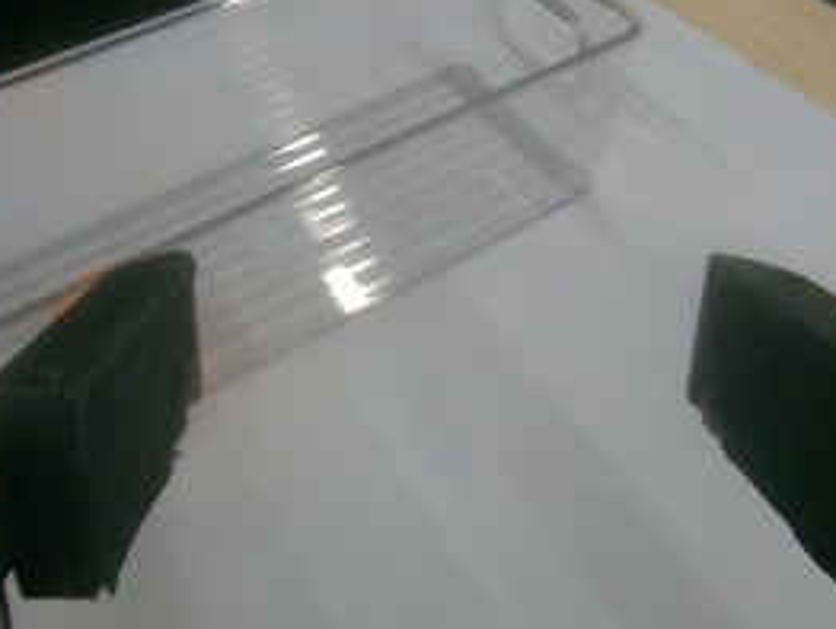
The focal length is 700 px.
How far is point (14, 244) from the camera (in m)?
0.262
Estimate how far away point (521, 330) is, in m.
0.237
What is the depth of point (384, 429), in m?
0.218
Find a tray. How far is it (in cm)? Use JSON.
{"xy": [346, 119], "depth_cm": 30.4}
